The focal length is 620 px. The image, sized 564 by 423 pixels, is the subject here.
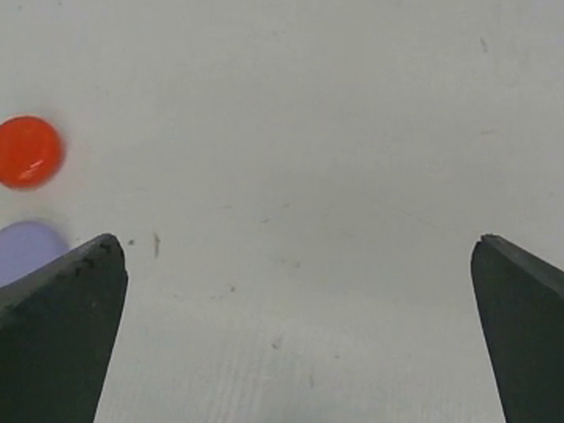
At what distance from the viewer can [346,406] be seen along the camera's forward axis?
1.173ft

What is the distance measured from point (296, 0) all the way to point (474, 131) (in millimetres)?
163

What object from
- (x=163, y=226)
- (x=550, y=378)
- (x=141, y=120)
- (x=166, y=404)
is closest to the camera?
(x=550, y=378)

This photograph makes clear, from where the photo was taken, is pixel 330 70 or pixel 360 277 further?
pixel 330 70

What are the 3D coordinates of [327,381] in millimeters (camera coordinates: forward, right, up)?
(362, 27, -98)

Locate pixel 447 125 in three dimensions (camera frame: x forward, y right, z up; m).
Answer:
(0.409, 0.112, 0.058)

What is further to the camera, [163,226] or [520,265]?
[163,226]

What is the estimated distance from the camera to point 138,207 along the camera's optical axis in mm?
404

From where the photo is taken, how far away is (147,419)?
0.36m

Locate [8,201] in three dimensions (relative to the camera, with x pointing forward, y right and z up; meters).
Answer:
(0.411, -0.180, 0.007)

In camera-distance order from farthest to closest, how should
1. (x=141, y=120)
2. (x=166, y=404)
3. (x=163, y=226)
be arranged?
(x=141, y=120) > (x=163, y=226) > (x=166, y=404)

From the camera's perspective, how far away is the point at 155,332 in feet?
1.24

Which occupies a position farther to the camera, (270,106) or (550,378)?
(270,106)

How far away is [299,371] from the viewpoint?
36.5 centimetres

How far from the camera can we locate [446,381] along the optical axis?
1.174 ft

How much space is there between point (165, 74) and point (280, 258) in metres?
0.16

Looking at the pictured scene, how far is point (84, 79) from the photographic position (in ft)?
1.44

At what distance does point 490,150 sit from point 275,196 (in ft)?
0.48

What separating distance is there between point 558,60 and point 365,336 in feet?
0.78

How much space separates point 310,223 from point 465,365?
0.13 metres

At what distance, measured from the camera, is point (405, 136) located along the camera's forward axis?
0.41 m

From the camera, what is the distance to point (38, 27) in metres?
0.45

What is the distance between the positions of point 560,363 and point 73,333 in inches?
3.45
